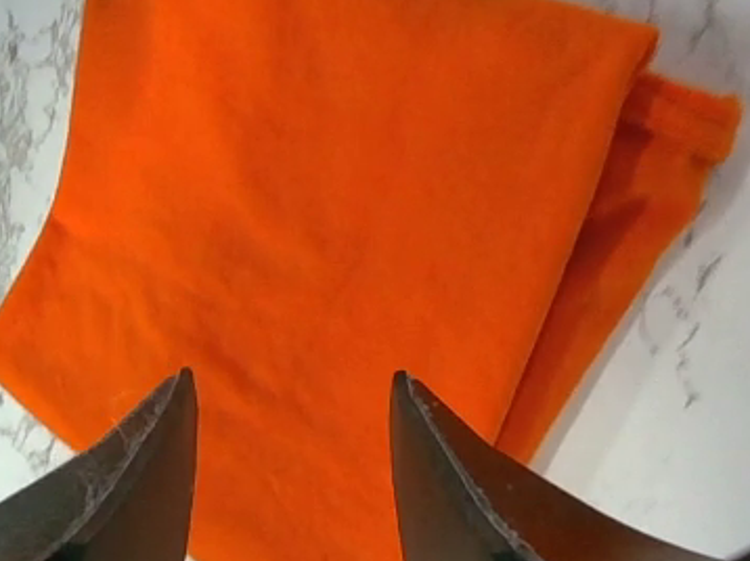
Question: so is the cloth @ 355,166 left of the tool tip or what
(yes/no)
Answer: No.

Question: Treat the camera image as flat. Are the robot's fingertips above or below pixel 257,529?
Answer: Above.

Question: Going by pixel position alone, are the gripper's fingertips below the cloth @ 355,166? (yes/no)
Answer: Yes.

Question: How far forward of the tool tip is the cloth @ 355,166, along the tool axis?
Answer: 98 mm.

